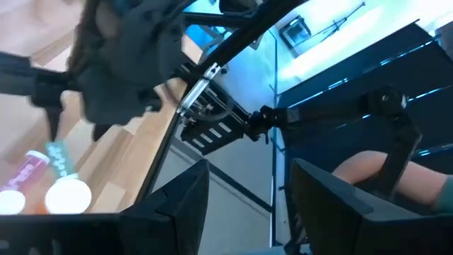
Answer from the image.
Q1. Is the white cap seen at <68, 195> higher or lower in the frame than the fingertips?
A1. The white cap seen at <68, 195> is lower in the frame.

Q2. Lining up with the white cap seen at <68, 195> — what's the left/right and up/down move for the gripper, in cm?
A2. You'd go 19.6 cm to the left and 10.5 cm down.

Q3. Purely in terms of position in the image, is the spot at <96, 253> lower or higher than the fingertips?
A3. The spot at <96, 253> is lower in the image.

